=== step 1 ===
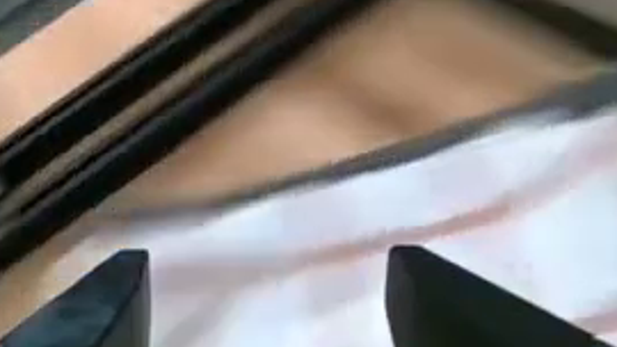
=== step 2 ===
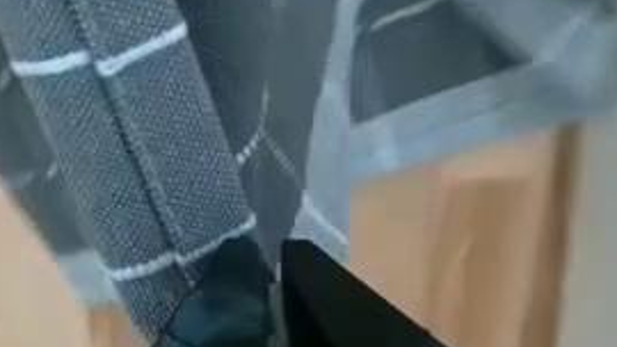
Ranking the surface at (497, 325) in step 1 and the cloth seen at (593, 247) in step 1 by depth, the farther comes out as the cloth seen at (593, 247) in step 1.
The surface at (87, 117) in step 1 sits 42.0 centimeters from the camera.
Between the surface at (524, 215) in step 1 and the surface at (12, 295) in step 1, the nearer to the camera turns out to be the surface at (524, 215) in step 1.
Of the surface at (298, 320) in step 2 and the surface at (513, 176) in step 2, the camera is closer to the surface at (298, 320) in step 2.
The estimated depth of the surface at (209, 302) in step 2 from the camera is 8.4 centimeters.
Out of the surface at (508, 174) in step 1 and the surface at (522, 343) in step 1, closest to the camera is the surface at (522, 343) in step 1.
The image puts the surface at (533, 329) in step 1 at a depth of 8.4 centimeters.
